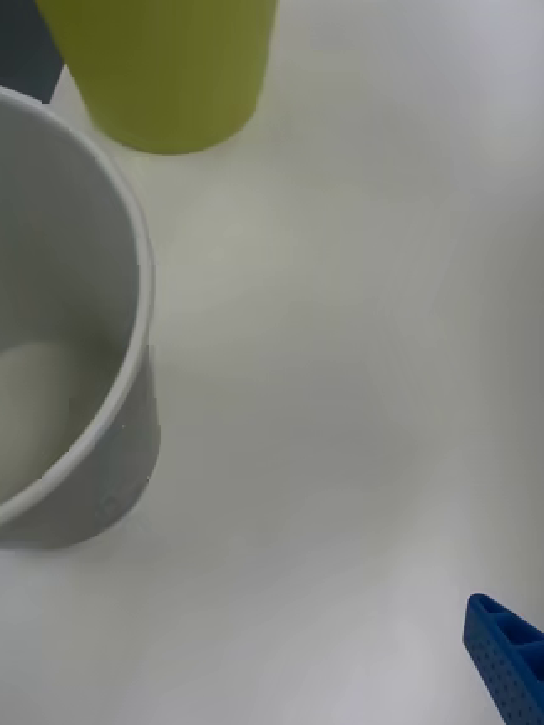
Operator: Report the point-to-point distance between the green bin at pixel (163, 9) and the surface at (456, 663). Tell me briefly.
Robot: My estimate is 451 mm.
